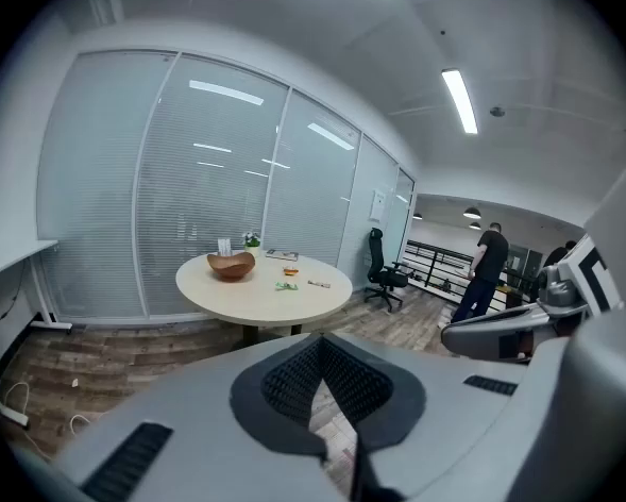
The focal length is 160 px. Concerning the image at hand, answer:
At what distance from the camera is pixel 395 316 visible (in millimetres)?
1927

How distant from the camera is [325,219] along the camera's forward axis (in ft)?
6.125

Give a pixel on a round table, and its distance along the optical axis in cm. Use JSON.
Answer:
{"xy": [256, 296], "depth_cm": 60.5}

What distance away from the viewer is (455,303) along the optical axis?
8.115 feet

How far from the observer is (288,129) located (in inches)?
52.51

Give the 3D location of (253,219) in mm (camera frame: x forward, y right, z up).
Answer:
(1406, -541, 287)

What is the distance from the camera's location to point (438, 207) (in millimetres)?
3200

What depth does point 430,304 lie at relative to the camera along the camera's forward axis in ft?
7.757

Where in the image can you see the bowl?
(230, 264)

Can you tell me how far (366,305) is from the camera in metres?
2.130

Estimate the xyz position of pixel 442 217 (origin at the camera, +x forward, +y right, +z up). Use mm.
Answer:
(3159, 3098, 834)

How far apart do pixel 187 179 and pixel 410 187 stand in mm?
3728

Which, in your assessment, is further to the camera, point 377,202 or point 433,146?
point 433,146

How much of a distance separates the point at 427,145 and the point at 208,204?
13.938 feet

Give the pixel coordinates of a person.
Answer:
(486, 268)

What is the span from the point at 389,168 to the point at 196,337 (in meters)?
3.309

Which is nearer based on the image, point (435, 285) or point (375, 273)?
point (375, 273)

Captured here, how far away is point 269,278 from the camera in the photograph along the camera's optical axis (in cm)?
80.3

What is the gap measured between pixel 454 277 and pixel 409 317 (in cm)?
187.0

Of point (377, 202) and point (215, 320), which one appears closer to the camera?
point (215, 320)
